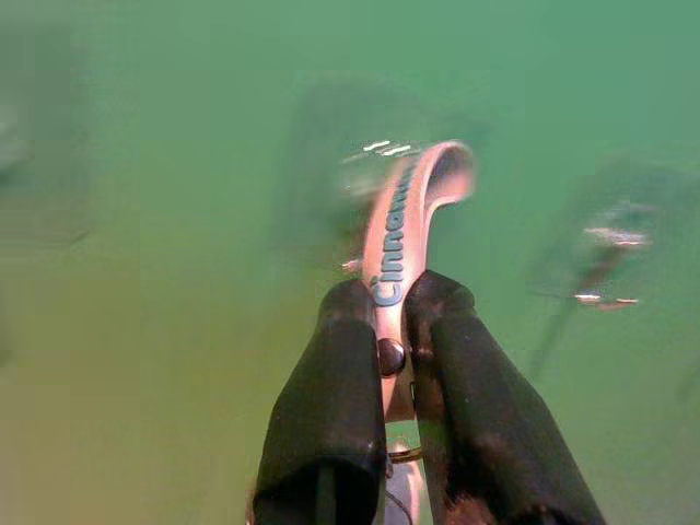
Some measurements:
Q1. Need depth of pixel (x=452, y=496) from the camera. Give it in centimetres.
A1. Approximately 6.3 cm.

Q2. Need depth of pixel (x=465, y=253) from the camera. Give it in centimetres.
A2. Approximately 12.2 cm.

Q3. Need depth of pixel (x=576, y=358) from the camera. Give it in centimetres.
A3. Approximately 16.8 cm.

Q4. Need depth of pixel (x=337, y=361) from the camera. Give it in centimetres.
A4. Approximately 6.8 cm.

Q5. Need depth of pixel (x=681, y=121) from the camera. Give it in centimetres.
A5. Approximately 11.5 cm.

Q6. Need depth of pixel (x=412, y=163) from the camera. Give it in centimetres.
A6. Approximately 9.8 cm.

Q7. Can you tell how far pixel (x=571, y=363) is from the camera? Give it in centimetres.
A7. Approximately 16.9 cm.

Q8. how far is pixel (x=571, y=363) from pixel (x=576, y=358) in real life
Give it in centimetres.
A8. Approximately 0.3 cm.

